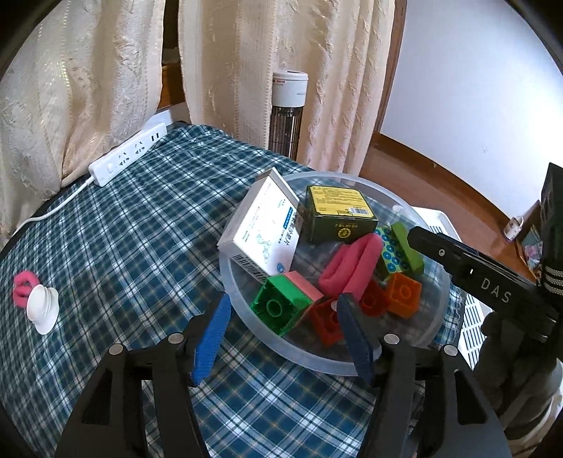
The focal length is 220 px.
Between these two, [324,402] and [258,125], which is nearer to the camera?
[324,402]

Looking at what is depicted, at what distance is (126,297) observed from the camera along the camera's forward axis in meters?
0.168

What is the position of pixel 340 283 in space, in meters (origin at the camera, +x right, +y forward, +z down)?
(0.045, 0.163, 0.034)

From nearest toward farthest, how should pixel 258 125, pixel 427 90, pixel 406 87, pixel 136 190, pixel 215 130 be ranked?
pixel 136 190, pixel 215 130, pixel 258 125, pixel 427 90, pixel 406 87

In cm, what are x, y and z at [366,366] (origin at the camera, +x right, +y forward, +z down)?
(3.2, 6.8, 4.8)

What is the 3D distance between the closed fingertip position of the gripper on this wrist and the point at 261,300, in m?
0.024

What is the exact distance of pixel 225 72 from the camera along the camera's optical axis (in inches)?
15.26

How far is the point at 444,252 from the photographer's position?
11.9cm

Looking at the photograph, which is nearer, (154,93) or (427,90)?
(154,93)

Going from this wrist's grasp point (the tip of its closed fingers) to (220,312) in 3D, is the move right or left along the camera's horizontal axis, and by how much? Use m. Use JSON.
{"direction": "left", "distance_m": 0.030}

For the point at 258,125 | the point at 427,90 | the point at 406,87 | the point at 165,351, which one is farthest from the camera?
the point at 406,87

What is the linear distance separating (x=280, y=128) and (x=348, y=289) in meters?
0.549

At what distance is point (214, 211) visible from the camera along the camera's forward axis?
0.814ft

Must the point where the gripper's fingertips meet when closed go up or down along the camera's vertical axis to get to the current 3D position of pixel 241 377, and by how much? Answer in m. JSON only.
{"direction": "down", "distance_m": 0.070}

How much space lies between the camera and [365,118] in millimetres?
1090

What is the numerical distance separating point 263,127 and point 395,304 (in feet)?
1.625

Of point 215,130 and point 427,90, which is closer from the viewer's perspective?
point 215,130

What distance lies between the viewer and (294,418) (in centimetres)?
12.0

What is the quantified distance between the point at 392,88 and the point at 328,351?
249.6 cm

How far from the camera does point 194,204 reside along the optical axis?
25.3 centimetres

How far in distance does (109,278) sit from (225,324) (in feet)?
0.576

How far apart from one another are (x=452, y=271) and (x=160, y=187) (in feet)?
1.135

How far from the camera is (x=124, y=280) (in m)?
0.179

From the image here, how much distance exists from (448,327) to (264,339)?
0.609ft

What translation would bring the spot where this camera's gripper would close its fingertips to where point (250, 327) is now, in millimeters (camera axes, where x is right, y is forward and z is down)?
(-22, 7, 24)

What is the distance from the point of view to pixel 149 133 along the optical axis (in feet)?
1.102

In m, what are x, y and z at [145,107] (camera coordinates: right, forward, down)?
(-0.248, 0.282, -0.238)
